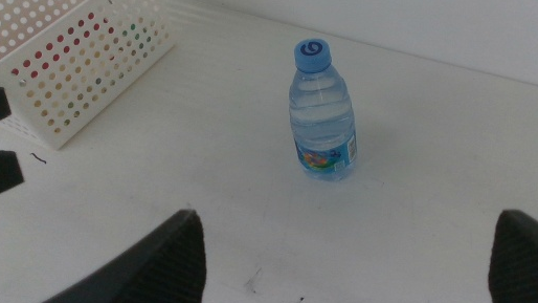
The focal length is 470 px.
In the left-right direction, the bottle is displaced from the claw by 0.7 cm to the left.
In the gripper's forward direction, the gap from the tips to the bottle measures 30.8 cm.
